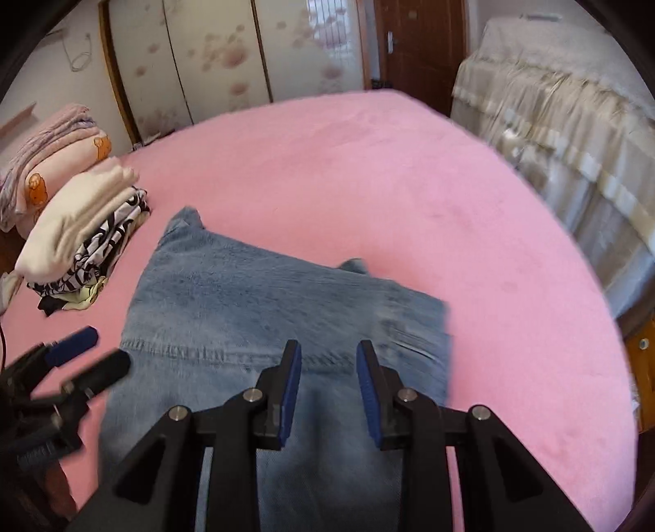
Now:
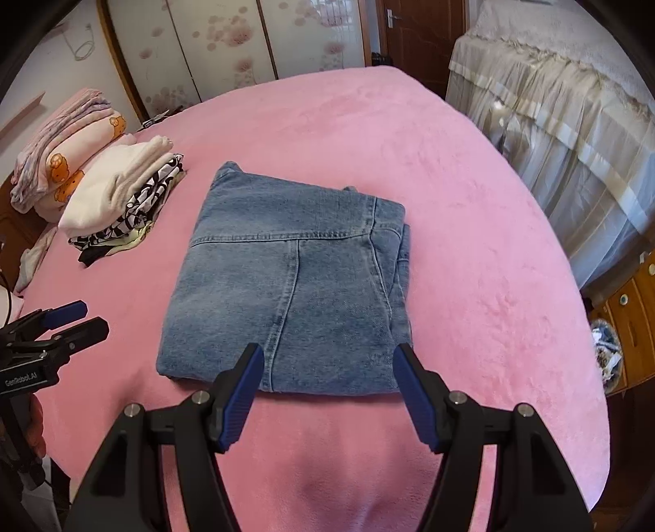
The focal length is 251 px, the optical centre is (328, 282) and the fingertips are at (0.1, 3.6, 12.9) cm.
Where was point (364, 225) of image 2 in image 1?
[381, 337]
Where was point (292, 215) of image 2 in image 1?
[259, 317]
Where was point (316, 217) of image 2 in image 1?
[299, 322]
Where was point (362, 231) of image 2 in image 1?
[378, 352]
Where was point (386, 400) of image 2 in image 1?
out of view
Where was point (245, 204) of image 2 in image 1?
[189, 289]
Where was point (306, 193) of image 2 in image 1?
[282, 277]
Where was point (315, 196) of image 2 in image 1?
[298, 283]
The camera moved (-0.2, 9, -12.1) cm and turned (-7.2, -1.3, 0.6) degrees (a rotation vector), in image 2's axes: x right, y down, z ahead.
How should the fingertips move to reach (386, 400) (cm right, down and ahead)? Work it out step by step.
In image 1: out of view, so can't triangulate
Estimated depth ~ 20.9 cm
Right of the camera ~ 5.4 cm
Down from the camera ~ 10.9 cm
From the fingertips = (right, down, depth) - fingertips = (5.4, 10.9, 20.9) - (0.1, 3.6, 12.9) = (5.3, 7.3, 8.0) cm
Between the fingers? no
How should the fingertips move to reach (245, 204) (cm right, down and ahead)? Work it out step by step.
In image 1: (189, 289)
Lens distortion: too large to triangulate
Estimated depth ~ 32.2 cm
Right of the camera ~ -11.6 cm
Down from the camera ~ -10.7 cm
From the fingertips = (right, down, depth) - fingertips = (-11.6, -10.7, 32.2) - (0.1, 3.6, 12.9) = (-11.7, -14.3, 19.3) cm
Between the fingers? no
